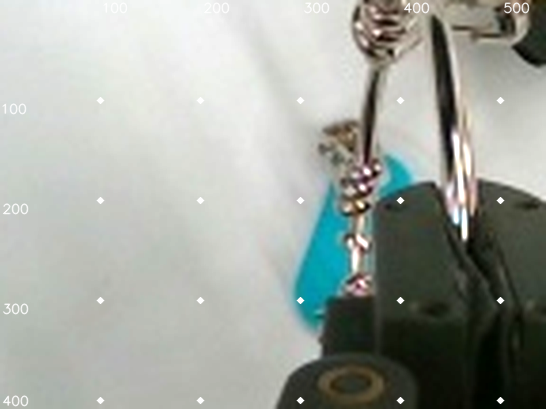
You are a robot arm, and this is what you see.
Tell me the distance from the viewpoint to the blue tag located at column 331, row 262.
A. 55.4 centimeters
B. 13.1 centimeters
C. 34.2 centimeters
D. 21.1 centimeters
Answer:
D
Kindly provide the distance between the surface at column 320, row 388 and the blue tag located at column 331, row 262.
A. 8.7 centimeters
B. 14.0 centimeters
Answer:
B
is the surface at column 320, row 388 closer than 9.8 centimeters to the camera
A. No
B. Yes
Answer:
B
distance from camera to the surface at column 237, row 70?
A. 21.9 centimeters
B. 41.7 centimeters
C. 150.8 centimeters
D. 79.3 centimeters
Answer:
A
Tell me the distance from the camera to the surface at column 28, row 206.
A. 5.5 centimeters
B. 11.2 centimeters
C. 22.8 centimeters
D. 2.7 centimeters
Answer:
C
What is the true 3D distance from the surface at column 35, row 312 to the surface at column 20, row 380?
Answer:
1.9 centimeters
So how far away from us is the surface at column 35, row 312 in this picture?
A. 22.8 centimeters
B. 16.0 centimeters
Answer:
A
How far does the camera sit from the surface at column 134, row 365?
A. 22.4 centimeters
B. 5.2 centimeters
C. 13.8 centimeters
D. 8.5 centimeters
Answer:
A
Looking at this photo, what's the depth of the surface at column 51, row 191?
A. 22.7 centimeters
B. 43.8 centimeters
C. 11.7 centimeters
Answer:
A
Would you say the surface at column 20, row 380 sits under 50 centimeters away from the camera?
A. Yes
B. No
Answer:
A
